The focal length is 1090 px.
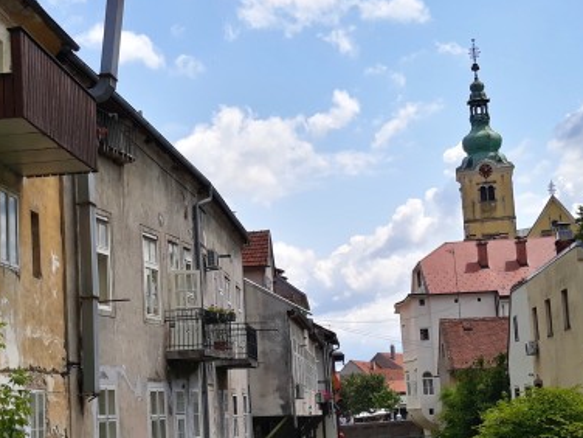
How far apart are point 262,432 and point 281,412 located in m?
2.98

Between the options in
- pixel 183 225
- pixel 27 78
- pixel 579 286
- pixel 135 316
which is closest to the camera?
pixel 27 78

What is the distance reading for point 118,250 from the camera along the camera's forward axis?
20.7 metres

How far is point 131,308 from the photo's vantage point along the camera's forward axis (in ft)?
68.7

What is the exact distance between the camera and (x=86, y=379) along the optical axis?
18.2 metres

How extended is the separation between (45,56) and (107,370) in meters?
6.96

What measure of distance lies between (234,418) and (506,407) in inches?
369

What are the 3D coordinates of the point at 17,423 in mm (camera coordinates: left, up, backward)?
(2951, -2201, -11504)

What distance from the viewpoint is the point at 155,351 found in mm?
22415

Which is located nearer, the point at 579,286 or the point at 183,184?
the point at 183,184

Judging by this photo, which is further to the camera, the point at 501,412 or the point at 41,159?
the point at 501,412

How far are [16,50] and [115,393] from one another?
818 cm

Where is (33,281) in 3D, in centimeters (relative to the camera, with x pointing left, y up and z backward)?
(404, -98, -1679)

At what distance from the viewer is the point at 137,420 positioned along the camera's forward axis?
2075 cm

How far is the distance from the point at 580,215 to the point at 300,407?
33.4 meters

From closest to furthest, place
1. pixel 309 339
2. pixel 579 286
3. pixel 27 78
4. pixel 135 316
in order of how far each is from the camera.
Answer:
pixel 27 78
pixel 135 316
pixel 579 286
pixel 309 339

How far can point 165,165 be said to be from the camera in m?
24.5

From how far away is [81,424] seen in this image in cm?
1801

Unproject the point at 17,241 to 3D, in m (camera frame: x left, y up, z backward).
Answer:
(4.16, -0.34, -16.31)

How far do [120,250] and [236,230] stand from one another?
13467 millimetres

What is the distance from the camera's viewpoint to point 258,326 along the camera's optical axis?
1452 inches

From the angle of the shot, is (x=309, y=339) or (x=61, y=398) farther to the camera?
(x=309, y=339)

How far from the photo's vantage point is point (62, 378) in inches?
689
